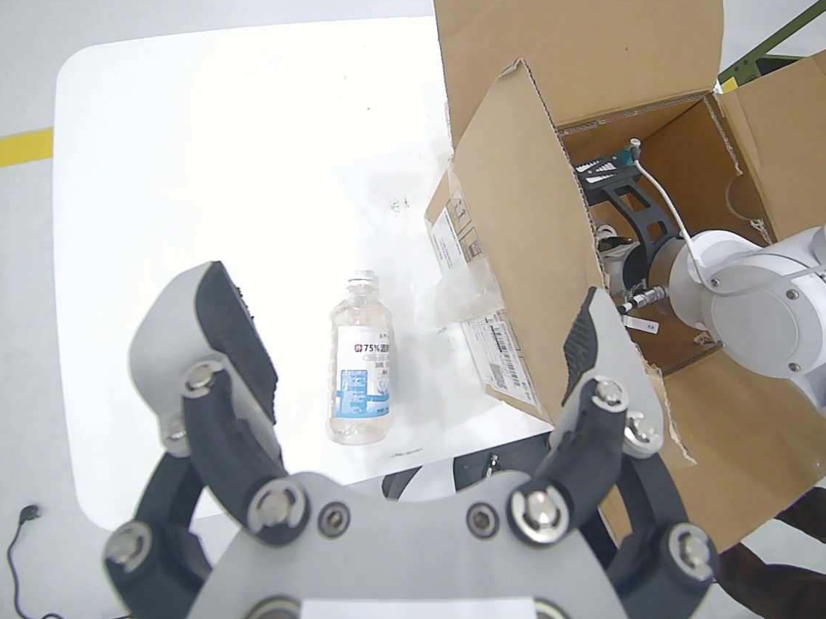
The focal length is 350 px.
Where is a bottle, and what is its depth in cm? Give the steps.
Position in the image: (361, 343)
Endpoints: (359, 444), (360, 270)
Span in pixels = √((360 − 359)² + (444 − 270)²) = 174 px
True span ≈ 18.6 cm
Depth = focal length × true span ÷ span in pixels = 350 × 18.6 ÷ 174 = 37.4 cm
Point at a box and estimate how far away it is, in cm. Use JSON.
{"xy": [566, 62], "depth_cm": 26.7}
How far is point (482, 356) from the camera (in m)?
0.39
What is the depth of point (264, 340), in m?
0.40
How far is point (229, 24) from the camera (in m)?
1.11
